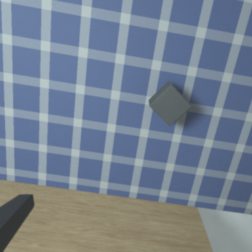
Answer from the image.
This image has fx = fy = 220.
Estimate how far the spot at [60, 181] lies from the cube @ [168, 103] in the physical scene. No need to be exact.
23 centimetres.
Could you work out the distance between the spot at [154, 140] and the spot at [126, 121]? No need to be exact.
6 centimetres.
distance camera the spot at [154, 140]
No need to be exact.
35 centimetres.
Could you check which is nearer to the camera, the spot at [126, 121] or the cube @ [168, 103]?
The cube @ [168, 103].
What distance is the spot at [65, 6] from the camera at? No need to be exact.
30 centimetres.
